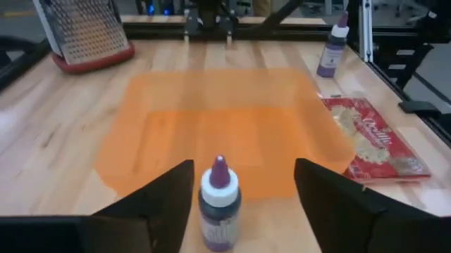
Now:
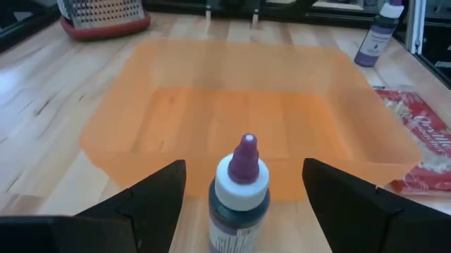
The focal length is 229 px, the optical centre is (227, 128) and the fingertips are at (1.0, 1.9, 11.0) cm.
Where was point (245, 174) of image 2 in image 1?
[220, 182]
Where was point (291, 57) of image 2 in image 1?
[260, 79]
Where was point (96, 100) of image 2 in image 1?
[96, 128]
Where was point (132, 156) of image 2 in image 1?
[134, 175]
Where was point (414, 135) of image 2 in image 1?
[361, 135]
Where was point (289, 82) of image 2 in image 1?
[261, 98]
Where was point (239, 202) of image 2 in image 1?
[218, 201]
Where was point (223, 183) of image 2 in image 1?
[206, 189]
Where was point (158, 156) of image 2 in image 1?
[156, 172]
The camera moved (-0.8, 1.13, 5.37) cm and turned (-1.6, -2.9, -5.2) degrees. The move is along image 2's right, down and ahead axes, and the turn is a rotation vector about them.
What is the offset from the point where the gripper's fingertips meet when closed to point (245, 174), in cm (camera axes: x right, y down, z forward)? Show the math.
Same point in image 1: (220, 182)
Lens distortion: small
Without the rotation = (220, 182) rotated by (1.6, 2.9, 5.2) degrees = (227, 175)
Shift in x = 227 − 245 = -18 px
Pixels from centre = 227 − 227 = 0 px
Depth = (focal length × move right − pixels from centre × move ahead) / shift = (229 × (-0.8) − 0 × 5.37) / (-18) = (-183.2 − 0) / (-18) = -183.2 / (-18) = 10.2 cm
Right of the camera = (x − centre x) × depth / focal length = (245 − 227) × 10.2 / 229 = 0.8 cm
Down from the camera = (y − centre y) × depth / focal length = (174 − 128) × 10.2 / 229 = 2.0 cm
Offset = (right, down, depth) − fingertips = (0.8, 2.0, 10.2) − (1.0, 1.9, 11.0) = (-0.2, 0.1, -0.8) cm
Is that point where the fingertips would close? yes
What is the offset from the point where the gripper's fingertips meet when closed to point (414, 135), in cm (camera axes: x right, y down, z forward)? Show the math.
Same point in image 1: (361, 135)
Lens distortion: small
Without the rotation = (361, 135) rotated by (1.6, 2.9, 5.2) degrees = (376, 142)
Shift in x = 376 − 414 = -38 px
Pixels from centre = 376 − 227 = 149 px
Depth = (focal length × move right − pixels from centre × move ahead) / shift = (229 × (-0.8) − 149 × 5.37) / (-38) = (-183.2 − 800.13) / (-38) = -983.33 / (-38) = 25.9 cm
Right of the camera ≈ 21.6 cm
Down from the camera ≈ 0.8 cm
Offset = (right, down, depth) − fingertips = (21.6, 0.8, 25.9) − (1.0, 1.9, 11.0) = (20.6, -1.1, 14.9) cm
Is that point where the fingertips would close? no
